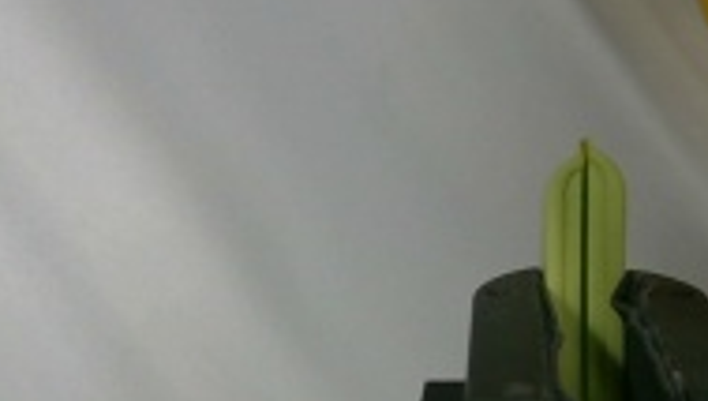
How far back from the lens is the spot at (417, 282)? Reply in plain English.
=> The spot at (417, 282) is at a depth of 206 millimeters.
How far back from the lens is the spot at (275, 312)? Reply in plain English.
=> The spot at (275, 312) is at a depth of 209 millimeters.
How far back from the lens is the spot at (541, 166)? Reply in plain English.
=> The spot at (541, 166) is at a depth of 208 millimeters.
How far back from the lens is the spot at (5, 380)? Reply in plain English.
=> The spot at (5, 380) is at a depth of 214 millimeters.
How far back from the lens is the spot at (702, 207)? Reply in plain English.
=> The spot at (702, 207) is at a depth of 200 millimeters.
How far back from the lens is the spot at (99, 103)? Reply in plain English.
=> The spot at (99, 103) is at a depth of 226 millimeters.
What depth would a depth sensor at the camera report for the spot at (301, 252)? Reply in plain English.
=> The range from the camera to the spot at (301, 252) is 211 millimeters.
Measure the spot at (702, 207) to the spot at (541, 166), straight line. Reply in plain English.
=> The distance from the spot at (702, 207) to the spot at (541, 166) is 43 millimeters.
